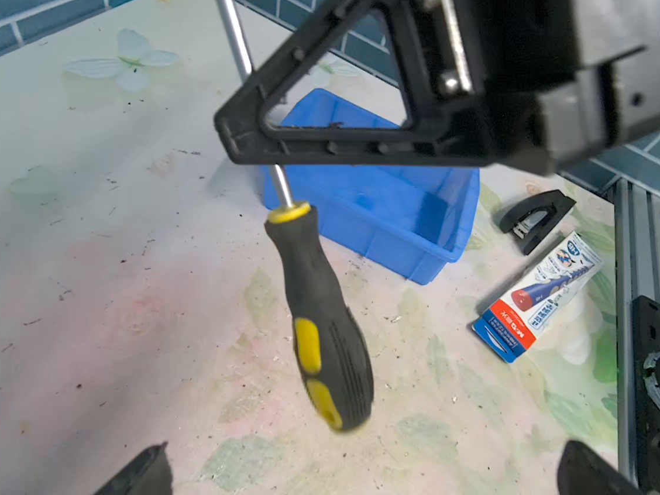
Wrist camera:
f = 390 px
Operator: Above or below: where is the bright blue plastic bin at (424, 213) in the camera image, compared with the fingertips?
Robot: above
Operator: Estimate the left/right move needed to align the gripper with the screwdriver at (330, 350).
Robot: left 0.4 in
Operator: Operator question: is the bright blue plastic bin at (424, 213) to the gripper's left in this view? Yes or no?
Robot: no
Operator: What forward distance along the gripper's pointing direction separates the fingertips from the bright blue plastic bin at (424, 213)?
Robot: about 13.2 in
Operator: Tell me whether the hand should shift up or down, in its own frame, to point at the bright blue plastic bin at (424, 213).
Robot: down
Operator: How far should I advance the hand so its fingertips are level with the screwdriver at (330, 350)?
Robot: about 1.3 in
